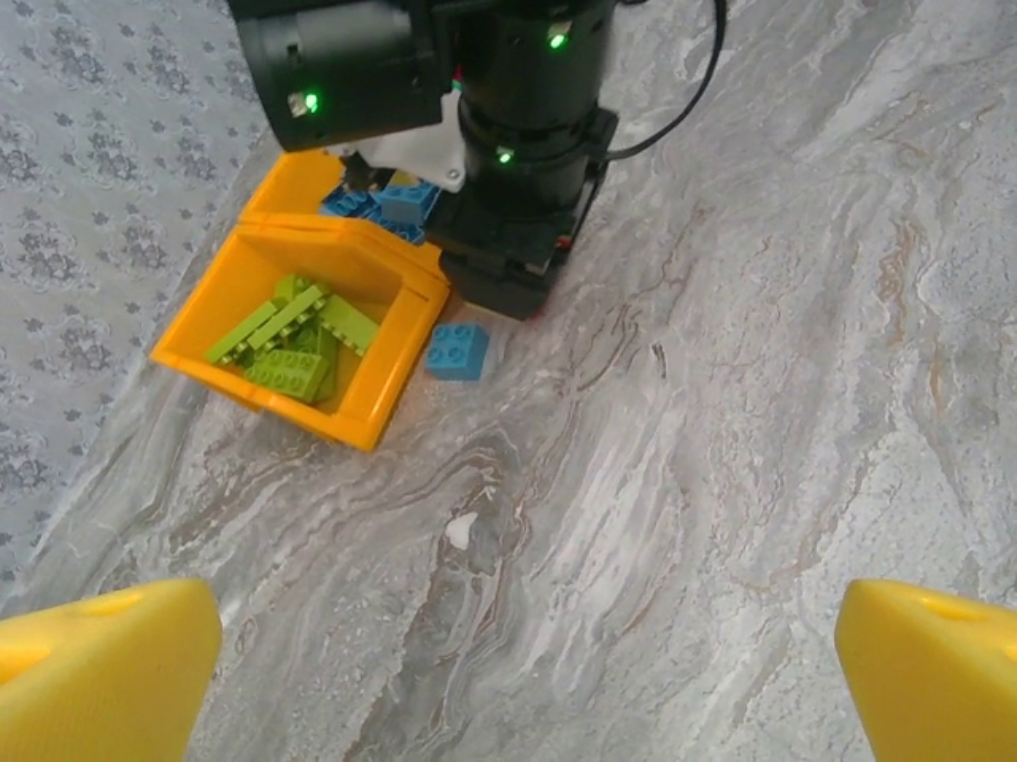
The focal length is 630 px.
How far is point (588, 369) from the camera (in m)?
0.368
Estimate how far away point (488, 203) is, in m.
0.289
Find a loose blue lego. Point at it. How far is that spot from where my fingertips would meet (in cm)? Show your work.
Where the fingertips would meet: at (525, 616), depth ≈ 9.3 cm
Loose blue lego: at (458, 351), depth ≈ 38.8 cm
Forward = object depth − fingertip depth = 38.8 − 9.3 = 29.5 cm
Right of the fingertips ≈ -3.7 cm
Down from the fingertips ≈ -5.4 cm
Straight-line distance = √(forward² + right² + down²) = √(29.5² + (-3.7)² + (-5.4)²) = 30.2 cm
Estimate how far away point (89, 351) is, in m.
0.577
